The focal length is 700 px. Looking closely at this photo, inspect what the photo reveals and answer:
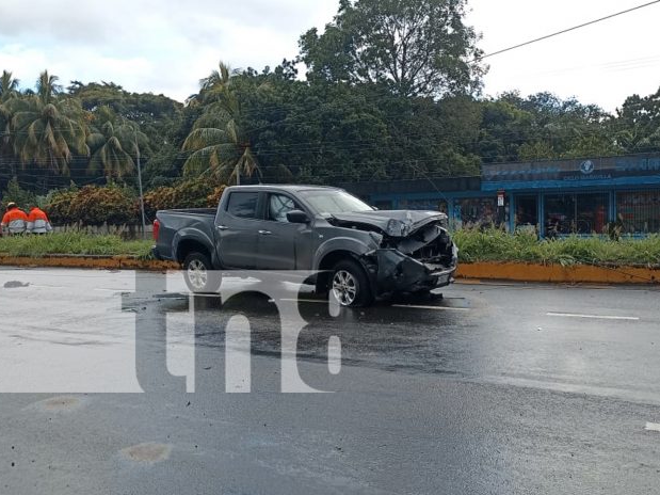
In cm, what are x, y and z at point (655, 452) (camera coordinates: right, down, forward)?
(204, 129, 436)

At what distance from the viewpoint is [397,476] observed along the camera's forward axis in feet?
13.7

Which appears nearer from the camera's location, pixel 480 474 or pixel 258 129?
pixel 480 474

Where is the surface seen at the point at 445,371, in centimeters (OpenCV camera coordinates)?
(107, 115, 649)

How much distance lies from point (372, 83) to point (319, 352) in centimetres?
4205

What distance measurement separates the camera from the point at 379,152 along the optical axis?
42.9m

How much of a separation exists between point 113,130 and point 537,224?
144 ft

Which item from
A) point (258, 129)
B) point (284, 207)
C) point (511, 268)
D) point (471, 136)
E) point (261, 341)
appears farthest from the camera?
point (471, 136)

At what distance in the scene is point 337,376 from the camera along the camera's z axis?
6.45 metres

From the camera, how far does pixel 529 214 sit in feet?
101

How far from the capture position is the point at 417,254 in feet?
32.7

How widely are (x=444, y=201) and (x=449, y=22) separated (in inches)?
809

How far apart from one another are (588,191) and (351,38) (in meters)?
24.2

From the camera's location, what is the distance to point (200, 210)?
1322 centimetres

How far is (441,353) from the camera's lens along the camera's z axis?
23.7ft

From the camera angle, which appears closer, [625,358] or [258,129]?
[625,358]

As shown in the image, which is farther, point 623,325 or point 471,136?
point 471,136

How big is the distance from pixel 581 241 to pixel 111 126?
182ft

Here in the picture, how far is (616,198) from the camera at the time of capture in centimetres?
2818

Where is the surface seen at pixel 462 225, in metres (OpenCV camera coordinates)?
(3.03, -0.50, 15.98)

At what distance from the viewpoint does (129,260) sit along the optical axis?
1935 cm

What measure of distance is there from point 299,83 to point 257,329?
124 ft

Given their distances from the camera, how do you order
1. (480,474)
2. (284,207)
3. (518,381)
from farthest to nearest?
(284,207) > (518,381) > (480,474)
